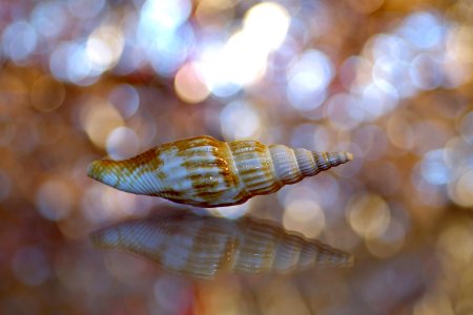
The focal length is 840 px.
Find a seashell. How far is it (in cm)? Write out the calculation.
Pixel: (213, 169)
Edge pixels: (89, 175), (352, 156)
Span in the image = √((352 - 89)² + (175 - 156)²) = 264 px
True span ≈ 2.5 cm
Depth = focal length × true span / span in the image = 840 × 2.5 / 264 = 8.0 cm
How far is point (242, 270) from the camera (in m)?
0.070
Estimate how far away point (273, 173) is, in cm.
8.0
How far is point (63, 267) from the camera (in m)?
0.070
